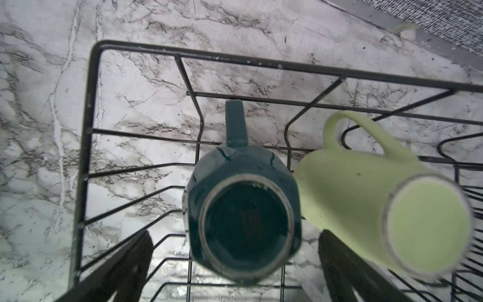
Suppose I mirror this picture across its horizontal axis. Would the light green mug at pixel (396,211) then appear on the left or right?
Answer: right
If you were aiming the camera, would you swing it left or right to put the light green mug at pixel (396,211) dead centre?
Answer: right
